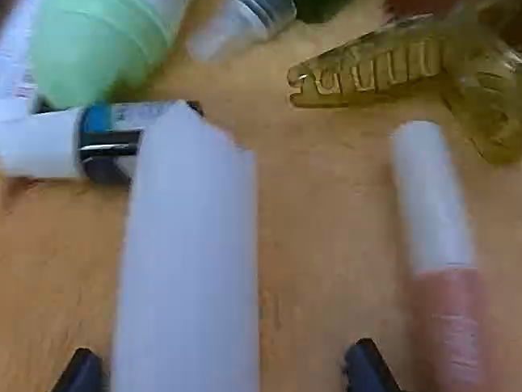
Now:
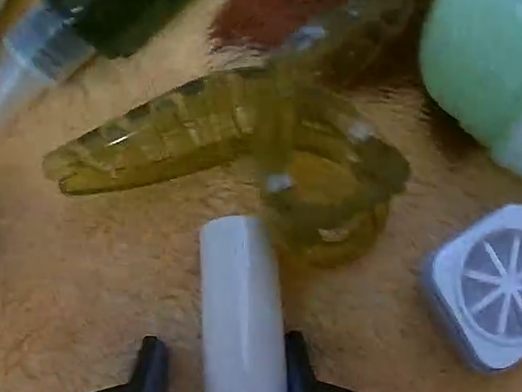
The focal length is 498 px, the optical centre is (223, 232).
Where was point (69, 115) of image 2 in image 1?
[278, 60]
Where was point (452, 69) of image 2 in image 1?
out of view
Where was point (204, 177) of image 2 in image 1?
[399, 103]
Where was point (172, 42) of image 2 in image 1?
[355, 14]
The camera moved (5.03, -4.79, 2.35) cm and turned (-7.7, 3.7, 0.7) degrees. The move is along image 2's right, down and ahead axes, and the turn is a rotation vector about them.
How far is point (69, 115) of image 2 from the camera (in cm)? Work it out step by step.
Match in image 1: (278, 60)
Lens distortion: too large to triangulate
Depth ~ 13.0 cm
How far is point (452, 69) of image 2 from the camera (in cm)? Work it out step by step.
Match in image 1: out of view, so can't triangulate
Depth ~ 9.6 cm
